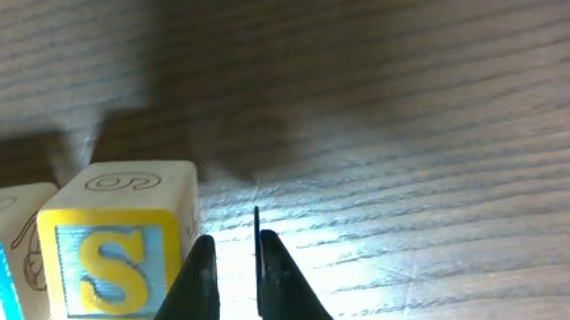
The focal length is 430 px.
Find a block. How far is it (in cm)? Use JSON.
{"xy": [119, 229], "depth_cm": 8.8}
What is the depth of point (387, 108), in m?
0.11
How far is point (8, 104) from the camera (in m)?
0.12
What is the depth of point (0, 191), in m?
0.12
